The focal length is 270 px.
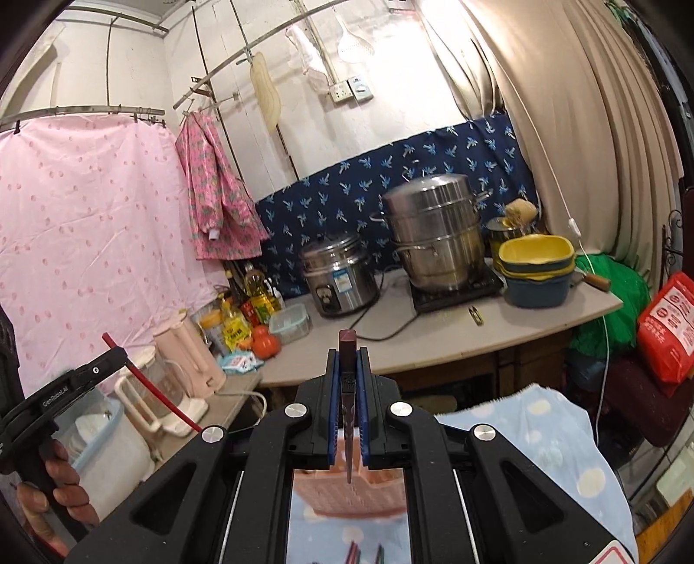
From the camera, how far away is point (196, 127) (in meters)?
0.923

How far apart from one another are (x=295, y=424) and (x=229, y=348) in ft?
3.212

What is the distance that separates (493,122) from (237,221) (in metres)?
1.138

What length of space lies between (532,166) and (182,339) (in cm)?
124.2

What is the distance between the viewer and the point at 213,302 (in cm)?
111.5

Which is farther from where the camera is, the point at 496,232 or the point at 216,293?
the point at 216,293

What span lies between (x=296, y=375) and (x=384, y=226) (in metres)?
0.694

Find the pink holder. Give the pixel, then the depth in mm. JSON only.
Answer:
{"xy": [351, 490], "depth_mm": 284}

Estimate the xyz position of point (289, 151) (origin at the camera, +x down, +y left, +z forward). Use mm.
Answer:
(-657, 280, 1117)

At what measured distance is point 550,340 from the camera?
2.082ft

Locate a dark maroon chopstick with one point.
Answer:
(347, 347)

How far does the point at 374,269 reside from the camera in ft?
3.972

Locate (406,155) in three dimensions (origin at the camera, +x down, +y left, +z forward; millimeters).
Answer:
(-530, -225, 938)

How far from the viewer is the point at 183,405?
59.3cm

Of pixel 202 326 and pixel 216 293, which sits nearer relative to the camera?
pixel 202 326

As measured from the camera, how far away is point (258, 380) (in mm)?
728

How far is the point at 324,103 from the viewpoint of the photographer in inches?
39.23

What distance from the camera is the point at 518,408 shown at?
395 millimetres

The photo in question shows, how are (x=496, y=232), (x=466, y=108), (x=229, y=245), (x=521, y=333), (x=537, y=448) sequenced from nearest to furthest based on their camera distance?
(x=537, y=448), (x=521, y=333), (x=496, y=232), (x=466, y=108), (x=229, y=245)
